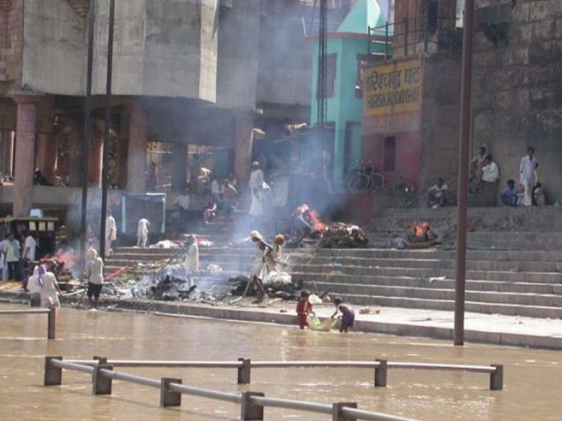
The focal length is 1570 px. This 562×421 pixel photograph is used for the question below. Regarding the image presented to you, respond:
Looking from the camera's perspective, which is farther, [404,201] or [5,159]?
[5,159]

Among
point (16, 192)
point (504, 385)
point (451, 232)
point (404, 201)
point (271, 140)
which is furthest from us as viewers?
point (271, 140)

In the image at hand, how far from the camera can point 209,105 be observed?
160 ft

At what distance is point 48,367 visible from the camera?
13.3 metres

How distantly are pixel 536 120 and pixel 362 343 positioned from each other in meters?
14.3

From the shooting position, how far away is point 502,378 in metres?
15.0

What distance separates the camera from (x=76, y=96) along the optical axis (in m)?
47.7

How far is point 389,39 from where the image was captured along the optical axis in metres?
46.8

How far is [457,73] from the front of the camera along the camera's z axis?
37.9m

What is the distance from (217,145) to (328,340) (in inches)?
1328

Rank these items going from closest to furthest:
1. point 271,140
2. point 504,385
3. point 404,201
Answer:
1. point 504,385
2. point 404,201
3. point 271,140

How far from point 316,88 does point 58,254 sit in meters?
11.9

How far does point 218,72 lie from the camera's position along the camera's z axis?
48913mm

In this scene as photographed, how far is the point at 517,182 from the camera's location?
33.8 meters

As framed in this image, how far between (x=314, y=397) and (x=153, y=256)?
24.1 m

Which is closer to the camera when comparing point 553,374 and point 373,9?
point 553,374

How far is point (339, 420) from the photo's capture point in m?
9.89

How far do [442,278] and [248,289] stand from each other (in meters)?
4.00

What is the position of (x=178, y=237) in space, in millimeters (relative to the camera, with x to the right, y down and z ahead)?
(-2733, 717, 42166)

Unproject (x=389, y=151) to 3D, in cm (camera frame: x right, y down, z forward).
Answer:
(274, -149, 3965)

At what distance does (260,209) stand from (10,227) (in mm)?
7191

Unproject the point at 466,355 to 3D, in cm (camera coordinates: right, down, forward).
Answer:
(217, 170, 1841)

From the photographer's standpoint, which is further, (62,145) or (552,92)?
(62,145)
